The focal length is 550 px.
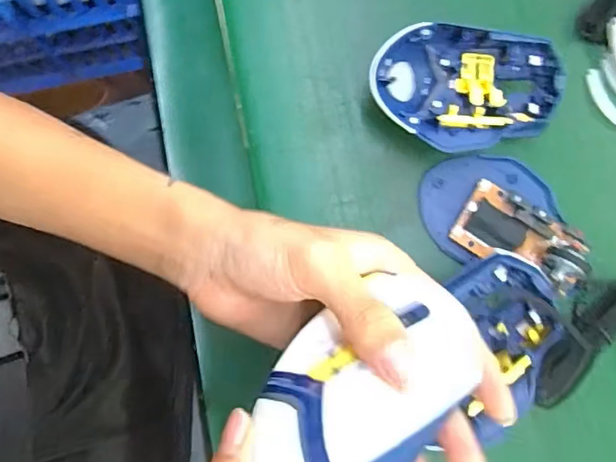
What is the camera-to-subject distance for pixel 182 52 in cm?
35.7

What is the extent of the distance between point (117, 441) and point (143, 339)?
0.214ft

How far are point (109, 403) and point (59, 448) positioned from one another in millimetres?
37

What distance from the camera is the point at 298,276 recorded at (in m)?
0.232

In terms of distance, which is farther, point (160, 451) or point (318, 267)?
point (160, 451)

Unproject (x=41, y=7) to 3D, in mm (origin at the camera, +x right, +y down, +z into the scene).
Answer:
(-246, -205, 476)

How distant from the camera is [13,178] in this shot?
0.295m

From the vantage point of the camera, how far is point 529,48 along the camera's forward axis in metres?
0.336

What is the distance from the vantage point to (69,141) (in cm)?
30.0

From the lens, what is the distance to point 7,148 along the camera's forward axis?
0.292m

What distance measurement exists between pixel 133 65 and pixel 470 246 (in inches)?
17.73

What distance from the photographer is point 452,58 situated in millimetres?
351

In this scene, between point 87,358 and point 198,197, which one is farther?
point 87,358

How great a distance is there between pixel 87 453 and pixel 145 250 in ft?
0.542

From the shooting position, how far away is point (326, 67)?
361 millimetres

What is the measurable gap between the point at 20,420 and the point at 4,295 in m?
0.073

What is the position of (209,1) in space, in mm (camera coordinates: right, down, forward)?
(-68, -159, 362)

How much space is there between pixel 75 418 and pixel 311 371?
0.204 m

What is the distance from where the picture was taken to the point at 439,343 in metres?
0.224

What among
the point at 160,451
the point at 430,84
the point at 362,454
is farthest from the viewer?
the point at 160,451

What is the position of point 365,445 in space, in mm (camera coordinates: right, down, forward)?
(21, 78, 215)

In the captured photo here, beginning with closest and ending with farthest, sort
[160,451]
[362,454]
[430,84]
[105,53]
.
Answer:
[362,454], [430,84], [160,451], [105,53]

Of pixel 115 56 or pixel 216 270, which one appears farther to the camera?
pixel 115 56
